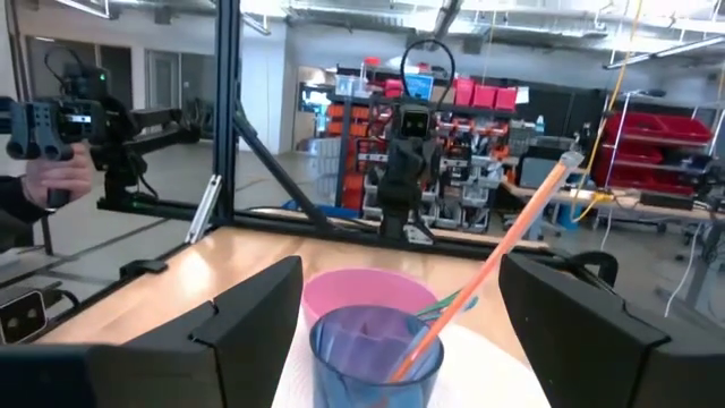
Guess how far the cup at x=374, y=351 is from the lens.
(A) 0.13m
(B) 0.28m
B
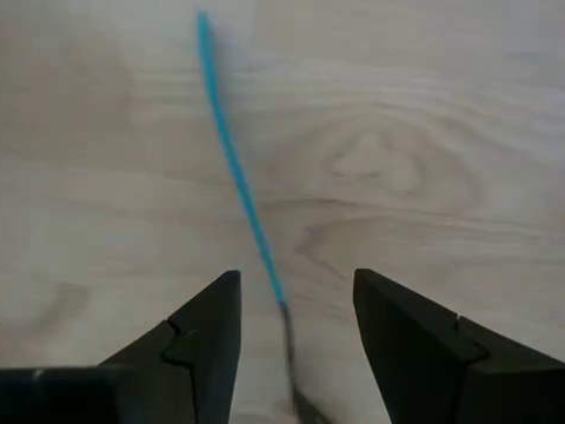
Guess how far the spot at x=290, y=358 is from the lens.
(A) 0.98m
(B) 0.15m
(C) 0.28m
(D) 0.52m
B
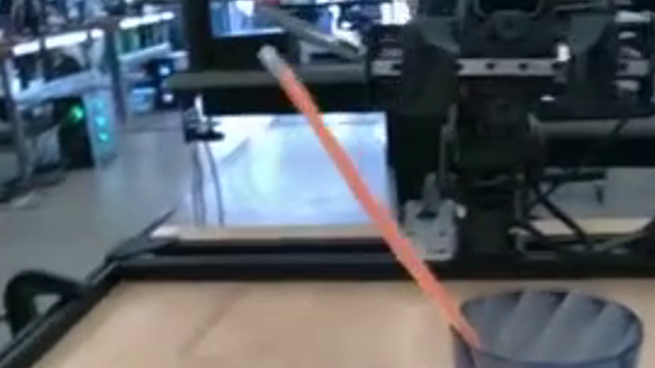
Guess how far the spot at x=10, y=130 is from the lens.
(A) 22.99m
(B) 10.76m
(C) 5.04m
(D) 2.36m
C
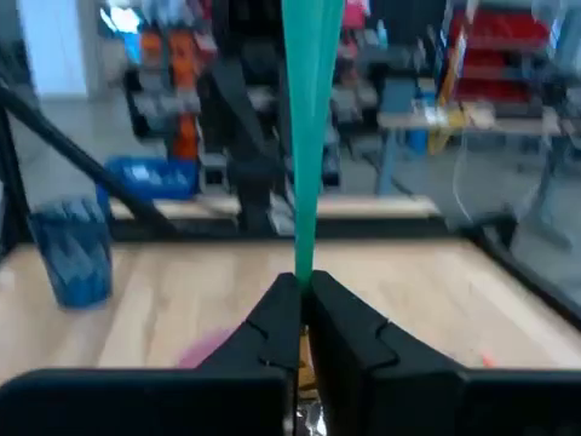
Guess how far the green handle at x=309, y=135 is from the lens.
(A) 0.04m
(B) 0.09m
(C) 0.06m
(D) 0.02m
B
